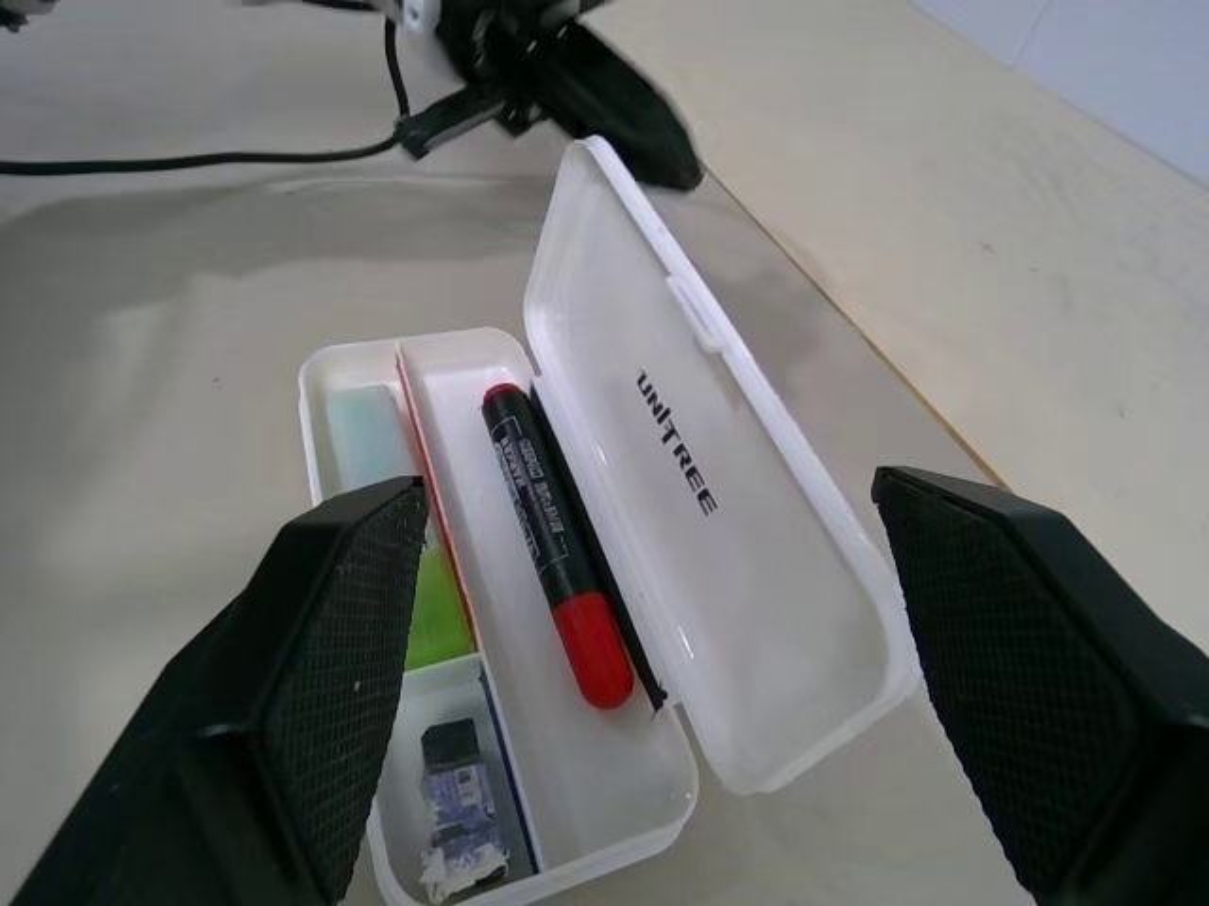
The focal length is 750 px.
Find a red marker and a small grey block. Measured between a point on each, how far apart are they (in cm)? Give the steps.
Red marker: pixel (554, 567), depth ≈ 22.5 cm
Small grey block: pixel (454, 765), depth ≈ 18.5 cm
Difference across the image ≈ 4.9 cm
Depth difference = 22.5 - 18.5 = 4.0 cm
Distance = √(difference across the image² + depth difference²) = √(4.9² + 4.0²) = 6.3 cm
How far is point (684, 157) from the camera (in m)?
0.283
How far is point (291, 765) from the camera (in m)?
0.060
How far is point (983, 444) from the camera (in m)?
0.318
